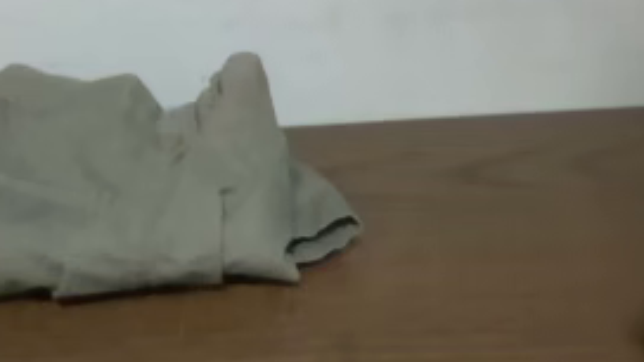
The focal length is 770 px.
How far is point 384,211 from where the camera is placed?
1.647 ft

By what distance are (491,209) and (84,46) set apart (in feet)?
1.050

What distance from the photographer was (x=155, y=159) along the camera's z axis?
0.468m

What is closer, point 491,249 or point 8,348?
point 8,348

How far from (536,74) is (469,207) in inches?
7.20

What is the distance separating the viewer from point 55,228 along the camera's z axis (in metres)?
0.421

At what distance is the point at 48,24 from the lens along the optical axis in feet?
1.900

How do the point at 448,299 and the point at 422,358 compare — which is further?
the point at 448,299

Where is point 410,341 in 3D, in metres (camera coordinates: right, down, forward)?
(0.046, 0.082, 0.384)

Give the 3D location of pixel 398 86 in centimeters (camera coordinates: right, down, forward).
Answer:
(6.4, -7.6, 62.4)

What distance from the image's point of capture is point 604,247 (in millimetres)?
455

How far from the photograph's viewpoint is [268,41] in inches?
23.60

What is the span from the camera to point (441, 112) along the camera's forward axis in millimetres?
637

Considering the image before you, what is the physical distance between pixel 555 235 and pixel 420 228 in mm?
85

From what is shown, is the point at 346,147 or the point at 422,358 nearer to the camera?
the point at 422,358

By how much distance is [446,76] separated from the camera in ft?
2.052

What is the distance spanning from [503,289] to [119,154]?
241mm

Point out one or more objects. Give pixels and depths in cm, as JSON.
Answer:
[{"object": "trousers", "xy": [76, 214], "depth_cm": 43.4}]
